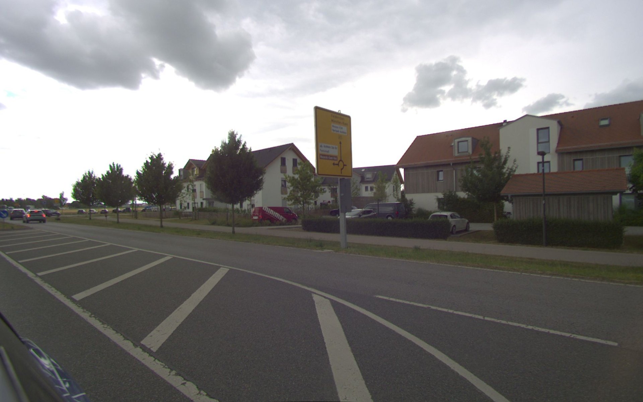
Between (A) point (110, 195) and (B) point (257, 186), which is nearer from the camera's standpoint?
(B) point (257, 186)

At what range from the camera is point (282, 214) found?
34652 mm

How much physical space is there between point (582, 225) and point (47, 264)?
1972cm

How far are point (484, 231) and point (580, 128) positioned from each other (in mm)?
14625

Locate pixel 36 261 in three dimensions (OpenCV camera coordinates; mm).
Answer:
(-7961, 1702, 9488)

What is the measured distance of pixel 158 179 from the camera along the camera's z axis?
99.9 feet

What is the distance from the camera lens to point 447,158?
34373 mm

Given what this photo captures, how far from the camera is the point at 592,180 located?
1649 cm

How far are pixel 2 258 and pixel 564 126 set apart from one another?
1523 inches

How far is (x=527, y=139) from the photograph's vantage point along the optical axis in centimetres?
2973

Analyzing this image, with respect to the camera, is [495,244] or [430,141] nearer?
[495,244]

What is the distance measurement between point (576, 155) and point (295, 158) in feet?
106

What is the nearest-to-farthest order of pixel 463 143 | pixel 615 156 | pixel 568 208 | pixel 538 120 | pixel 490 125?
pixel 568 208 → pixel 615 156 → pixel 538 120 → pixel 463 143 → pixel 490 125

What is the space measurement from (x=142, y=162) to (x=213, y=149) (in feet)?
39.1

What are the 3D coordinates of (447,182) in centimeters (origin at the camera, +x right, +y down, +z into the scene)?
(1350, -179, 3436)

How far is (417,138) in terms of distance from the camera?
41.7 metres

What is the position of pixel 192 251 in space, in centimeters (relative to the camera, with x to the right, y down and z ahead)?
(-425, 172, 1147)

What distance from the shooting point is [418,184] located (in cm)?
3649

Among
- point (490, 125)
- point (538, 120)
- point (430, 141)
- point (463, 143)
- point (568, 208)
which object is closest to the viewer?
point (568, 208)

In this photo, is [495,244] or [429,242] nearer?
[495,244]

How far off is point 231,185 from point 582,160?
27.9 metres

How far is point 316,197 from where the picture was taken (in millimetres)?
27838

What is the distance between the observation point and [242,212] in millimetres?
39930
